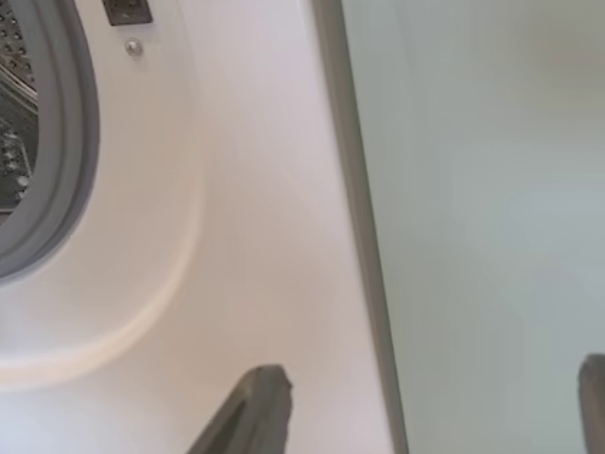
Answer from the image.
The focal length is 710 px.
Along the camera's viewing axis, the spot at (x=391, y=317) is 17 in out.
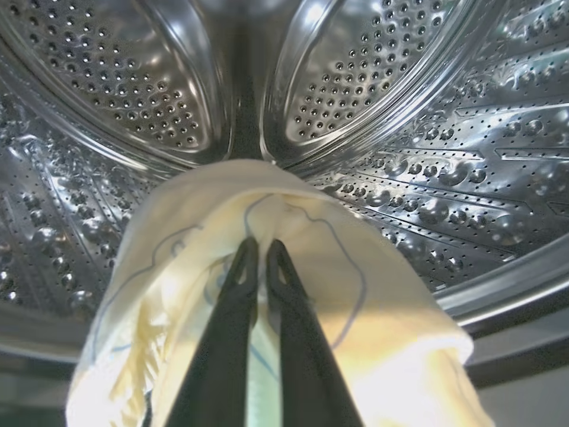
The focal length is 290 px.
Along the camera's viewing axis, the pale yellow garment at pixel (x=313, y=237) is 4 in out.
